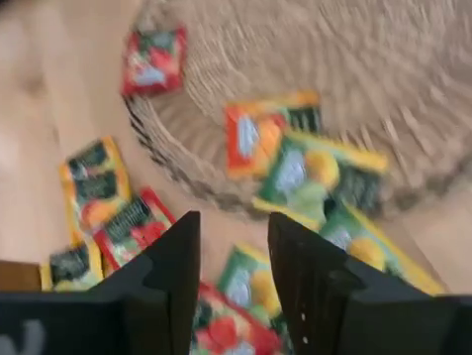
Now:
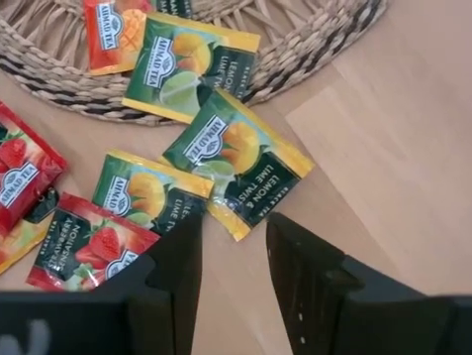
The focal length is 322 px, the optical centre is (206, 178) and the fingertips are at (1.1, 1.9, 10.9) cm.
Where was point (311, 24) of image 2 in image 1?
[441, 148]
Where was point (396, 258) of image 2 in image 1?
out of view
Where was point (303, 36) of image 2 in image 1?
[433, 159]
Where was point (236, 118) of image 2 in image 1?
[362, 233]
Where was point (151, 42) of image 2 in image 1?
[285, 156]
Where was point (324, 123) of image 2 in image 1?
[457, 248]
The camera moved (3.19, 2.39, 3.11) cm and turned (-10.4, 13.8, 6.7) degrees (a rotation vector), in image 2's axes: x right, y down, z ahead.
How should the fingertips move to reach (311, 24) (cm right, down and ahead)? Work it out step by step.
Same point in image 1: (441, 148)
Lens distortion: small
With the camera's turn undone = (441, 148) rotated by (10.4, -13.8, -6.7) degrees = (337, 74)
Shift in y = 74 - 24 = 50 px
Pixels from centre = 74 - 178 = -104 px
Depth = (focal length * move down - pixels from centre * move ahead) / shift = (322 * 2.39 - (-104) * 3.11) / 50 = (769.58 - (-323.44)) / 50 = 1093.02 / 50 = 21.9 cm
Right of the camera = (x - centre x) * depth / focal length = (311 - 206) * 21.9 / 322 = 7.1 cm
Down from the camera = (y - centre y) * depth / focal length = (24 - 178) * 21.9 / 322 = -10.5 cm
Offset = (right, down, depth) - fingertips = (7.1, -10.5, 21.9) - (1.1, 1.9, 10.9) = (6.0, -12.4, 11.0) cm
Would the fingertips close on that exact spot? no
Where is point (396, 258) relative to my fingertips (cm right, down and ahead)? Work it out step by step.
Same point in image 1: out of view, so can't triangulate
Depth ≈ 19.0 cm
Right of the camera = (x - centre x) * depth / focal length = (396 - 206) * 19.0 / 322 = 11.2 cm
Down from the camera = (y - centre y) * depth / focal length = (258 - 178) * 19.0 / 322 = 4.7 cm
Offset = (right, down, depth) - fingertips = (11.2, 4.7, 19.0) - (1.1, 1.9, 10.9) = (10.1, 2.8, 8.1) cm
Would the fingertips close on that exact spot? no
